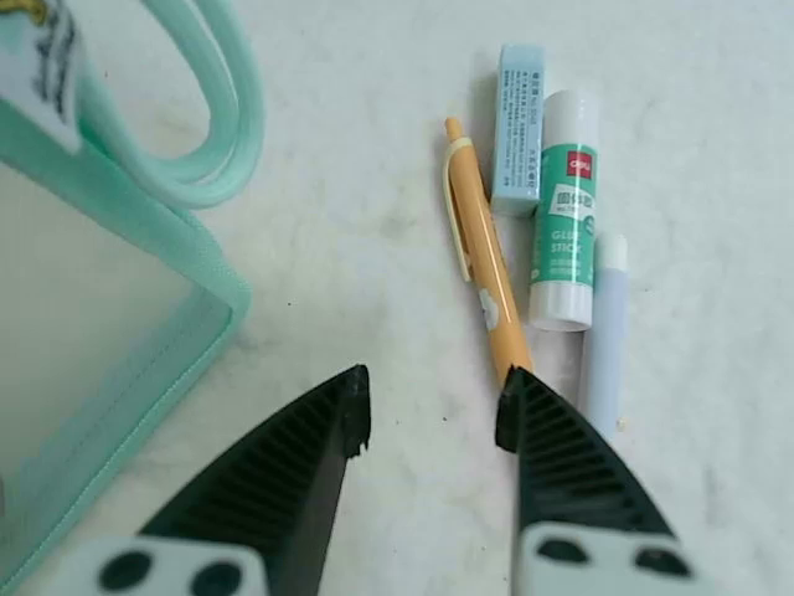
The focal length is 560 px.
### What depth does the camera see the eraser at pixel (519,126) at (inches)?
7.5 inches, roughly.

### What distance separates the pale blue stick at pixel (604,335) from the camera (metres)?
Its depth is about 0.180 metres.

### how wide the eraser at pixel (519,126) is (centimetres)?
Approximately 1.5 centimetres.

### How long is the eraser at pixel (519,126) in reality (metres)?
It's about 0.060 metres long.

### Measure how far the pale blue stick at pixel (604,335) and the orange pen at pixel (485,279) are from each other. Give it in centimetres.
The distance is about 4.2 centimetres.

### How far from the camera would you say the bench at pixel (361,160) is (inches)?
Close to 8.0 inches.

